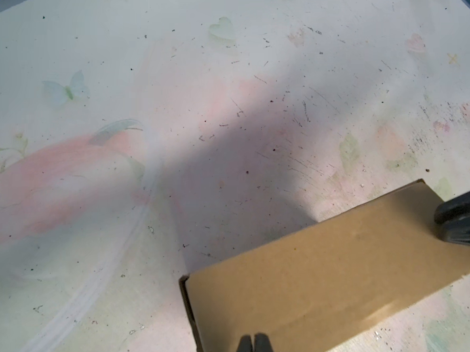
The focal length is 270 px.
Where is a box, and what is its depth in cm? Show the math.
Position in the image: (308, 290)
Edges: (196, 341), (437, 238)
Size in pixels = √((437 − 196)² + (341 − 238)²) = 262 px
Actual size ≈ 12.7 cm
Distance = focal length × actual size / size in pixels = 270 × 12.7 / 262 = 13.1 cm
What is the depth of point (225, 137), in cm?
31.2
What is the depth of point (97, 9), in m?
0.321
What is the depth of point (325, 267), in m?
0.126
